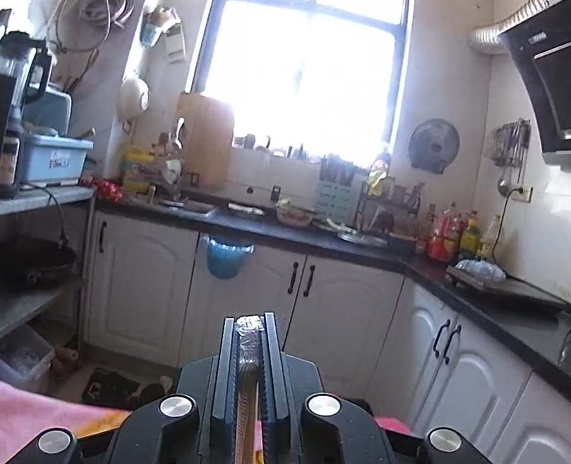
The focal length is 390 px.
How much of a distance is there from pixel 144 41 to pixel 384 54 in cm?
131.4

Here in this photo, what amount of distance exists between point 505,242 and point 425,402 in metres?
0.954

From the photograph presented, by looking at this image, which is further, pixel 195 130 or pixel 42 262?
pixel 195 130

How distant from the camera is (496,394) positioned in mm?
787

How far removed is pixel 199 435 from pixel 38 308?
1212 millimetres

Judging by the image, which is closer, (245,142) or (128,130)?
(128,130)

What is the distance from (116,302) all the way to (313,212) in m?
0.993

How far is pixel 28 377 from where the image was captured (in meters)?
0.890

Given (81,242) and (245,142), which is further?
(245,142)

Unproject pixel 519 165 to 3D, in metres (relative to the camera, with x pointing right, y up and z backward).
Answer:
(1.151, 0.323, -1.638)

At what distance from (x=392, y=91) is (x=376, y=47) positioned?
279 millimetres

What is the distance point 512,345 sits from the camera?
0.763 m

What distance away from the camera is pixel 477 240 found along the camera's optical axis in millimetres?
1713

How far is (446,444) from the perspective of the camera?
6.4 cm

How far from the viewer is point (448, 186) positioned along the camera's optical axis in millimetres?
1993

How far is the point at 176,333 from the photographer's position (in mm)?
1475

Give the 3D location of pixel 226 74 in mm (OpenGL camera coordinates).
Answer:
(-304, 855, -1979)

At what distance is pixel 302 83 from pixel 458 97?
0.896 meters

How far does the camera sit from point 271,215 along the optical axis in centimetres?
187.4

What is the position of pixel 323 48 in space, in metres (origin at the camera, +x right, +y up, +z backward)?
(0.233, 1.023, -2.006)

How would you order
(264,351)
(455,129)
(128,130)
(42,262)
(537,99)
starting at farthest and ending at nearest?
(455,129) → (128,130) → (537,99) → (42,262) → (264,351)

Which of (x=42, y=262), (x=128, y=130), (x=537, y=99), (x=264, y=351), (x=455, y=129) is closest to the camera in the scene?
(x=264, y=351)

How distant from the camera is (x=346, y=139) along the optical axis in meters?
2.059
